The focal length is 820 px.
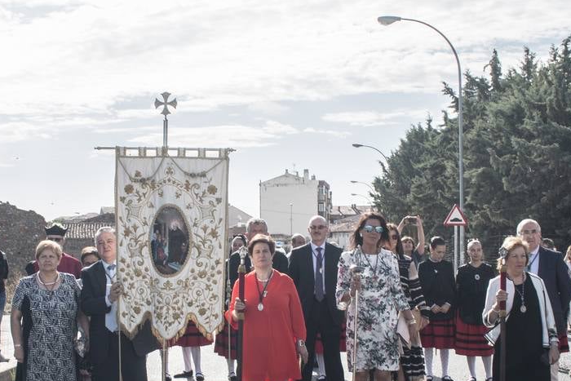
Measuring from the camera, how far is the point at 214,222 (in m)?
7.46

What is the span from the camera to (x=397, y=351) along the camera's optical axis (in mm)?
7427

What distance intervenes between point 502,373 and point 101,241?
12.3 ft

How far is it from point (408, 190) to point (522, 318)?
144ft

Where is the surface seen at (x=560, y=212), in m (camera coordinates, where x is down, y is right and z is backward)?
(0.79, 9.42, -28.93)

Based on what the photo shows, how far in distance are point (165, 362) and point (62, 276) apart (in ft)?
3.92

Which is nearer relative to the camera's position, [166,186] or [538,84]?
[166,186]

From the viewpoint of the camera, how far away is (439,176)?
42128mm

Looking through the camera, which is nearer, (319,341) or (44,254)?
(44,254)

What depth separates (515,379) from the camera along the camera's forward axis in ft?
24.2

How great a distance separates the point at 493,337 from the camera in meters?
7.55

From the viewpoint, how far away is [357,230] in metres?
7.61

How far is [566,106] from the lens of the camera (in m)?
30.1

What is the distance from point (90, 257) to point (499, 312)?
4.02 m

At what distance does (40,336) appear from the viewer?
22.8ft

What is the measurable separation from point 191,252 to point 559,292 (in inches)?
150

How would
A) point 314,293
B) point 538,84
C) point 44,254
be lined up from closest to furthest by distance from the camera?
point 44,254, point 314,293, point 538,84

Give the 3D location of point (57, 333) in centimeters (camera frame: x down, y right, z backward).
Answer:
(124, -199, -700)

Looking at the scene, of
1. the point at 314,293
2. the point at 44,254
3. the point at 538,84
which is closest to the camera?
the point at 44,254

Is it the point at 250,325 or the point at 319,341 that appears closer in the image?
the point at 250,325

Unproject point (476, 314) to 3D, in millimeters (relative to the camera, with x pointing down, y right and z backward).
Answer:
(1612, 2469, -10743)

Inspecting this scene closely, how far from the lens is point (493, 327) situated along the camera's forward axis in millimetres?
7578

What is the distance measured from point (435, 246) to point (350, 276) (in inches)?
144
